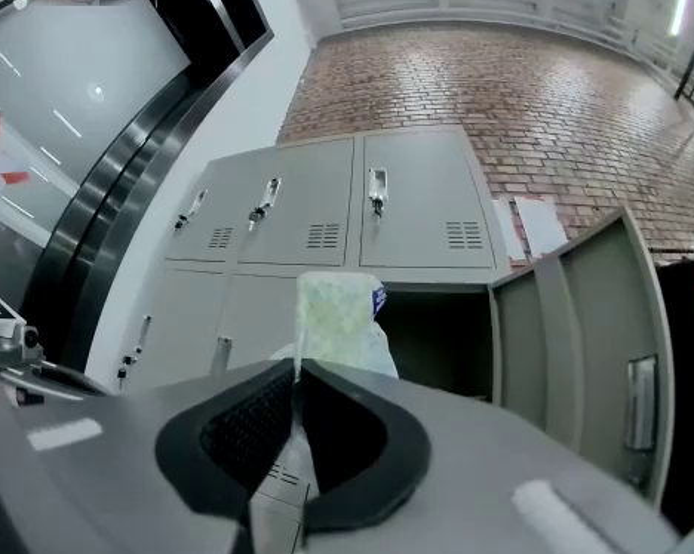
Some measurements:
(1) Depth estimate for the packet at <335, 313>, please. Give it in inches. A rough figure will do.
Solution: approximately 5 in
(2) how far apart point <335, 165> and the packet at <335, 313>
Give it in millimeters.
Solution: approximately 536 mm
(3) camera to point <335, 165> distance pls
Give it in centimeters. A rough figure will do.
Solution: approximately 55 cm
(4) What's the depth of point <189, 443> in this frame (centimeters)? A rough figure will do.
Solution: approximately 4 cm
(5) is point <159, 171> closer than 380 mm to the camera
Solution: no
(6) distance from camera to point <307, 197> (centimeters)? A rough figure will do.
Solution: approximately 53 cm
